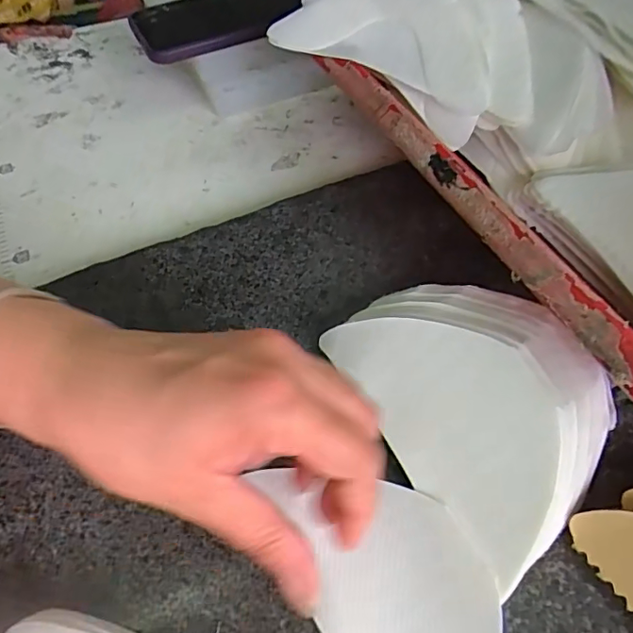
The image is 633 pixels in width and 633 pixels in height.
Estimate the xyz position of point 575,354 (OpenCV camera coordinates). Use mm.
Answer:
(136, 20, 278)

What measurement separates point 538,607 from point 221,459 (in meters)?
0.157

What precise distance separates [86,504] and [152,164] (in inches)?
10.70

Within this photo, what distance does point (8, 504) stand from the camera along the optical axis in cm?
25.3

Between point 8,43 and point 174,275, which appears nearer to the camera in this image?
point 174,275

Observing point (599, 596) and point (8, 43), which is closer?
point (599, 596)

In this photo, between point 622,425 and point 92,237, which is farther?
point 92,237

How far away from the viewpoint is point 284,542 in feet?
0.649

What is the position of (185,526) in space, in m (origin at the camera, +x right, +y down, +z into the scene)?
(-0.062, 0.099, 0.249)

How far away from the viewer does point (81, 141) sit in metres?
0.438

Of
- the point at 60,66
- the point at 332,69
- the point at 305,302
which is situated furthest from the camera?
the point at 60,66

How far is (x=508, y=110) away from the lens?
0.338 m

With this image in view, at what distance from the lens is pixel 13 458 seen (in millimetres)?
265

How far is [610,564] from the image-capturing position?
231 mm

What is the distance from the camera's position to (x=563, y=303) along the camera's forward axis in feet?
0.792

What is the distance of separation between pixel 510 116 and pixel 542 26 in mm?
73

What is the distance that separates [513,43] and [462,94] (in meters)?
0.050

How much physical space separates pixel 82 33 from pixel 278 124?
250 millimetres

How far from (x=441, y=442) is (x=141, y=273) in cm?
20.9

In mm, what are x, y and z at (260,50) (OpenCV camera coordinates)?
(-47, -222, 438)

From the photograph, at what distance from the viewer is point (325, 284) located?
1.082ft

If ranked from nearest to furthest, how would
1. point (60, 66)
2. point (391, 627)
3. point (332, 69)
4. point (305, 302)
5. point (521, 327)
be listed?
point (391, 627), point (521, 327), point (305, 302), point (332, 69), point (60, 66)

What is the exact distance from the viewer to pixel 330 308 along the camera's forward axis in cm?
32.0
